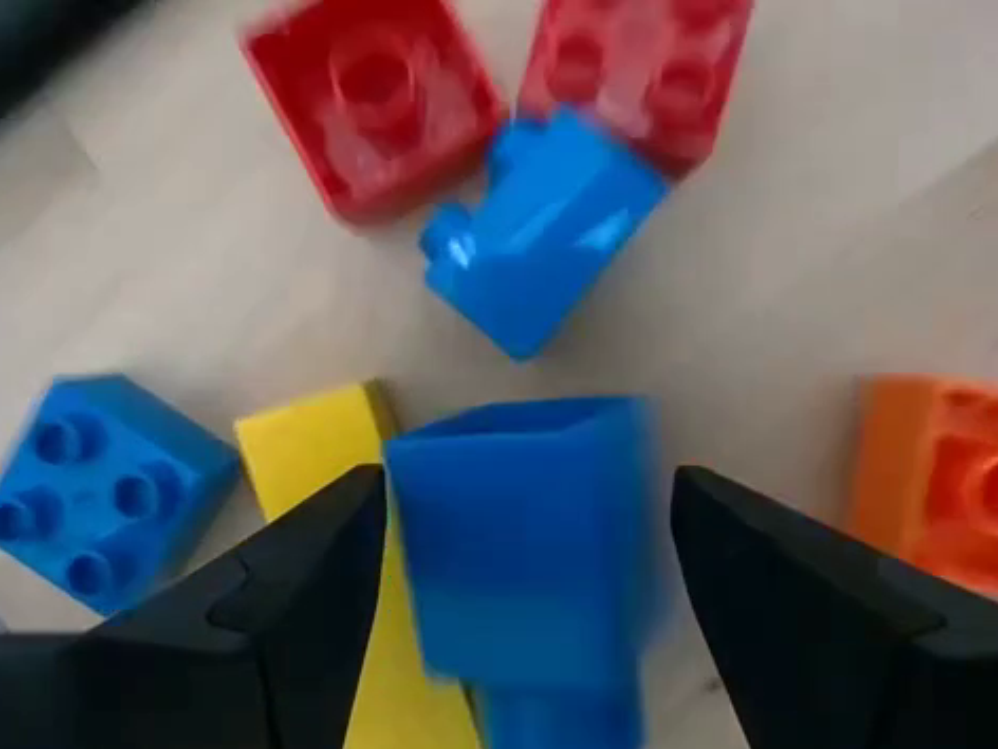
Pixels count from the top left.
Q: in the gripper frame, how should the end effector translate to align with the yellow block at 316,436? In centimeters, please. Tell me briefly. Shift 3.5 cm left and 0.8 cm up.
how much further forward from fingertips to the red cube at 377,83
In centimeters, please. Tell me briefly. 1.5 cm forward.
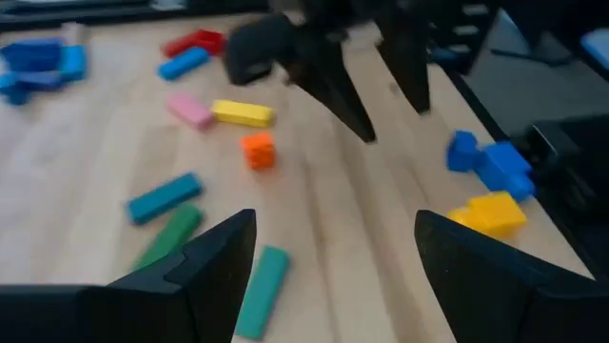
Q: in the gripper frame, how should the end effector translate to align with the green bar at 273,262? In centimeters, please. Tell me briefly. Shift 3.9 cm left and 10.4 cm down.
how much further forward from fingertips to the blue brick at 183,189
In centimeters, please. Tell me briefly. 18.8 cm forward.
